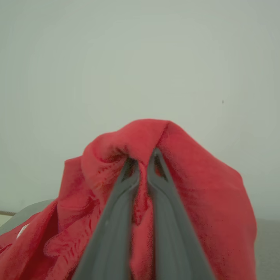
Does the spot at (55, 67) sit beyond the 40 inches mark from the camera? (yes/no)
Answer: No.
i need the depth for the spot at (239, 107)
[inches]
Answer: 17.9
Work out how far the spot at (2, 125) is from the camera's viewpoint. [inches]
Answer: 20.4
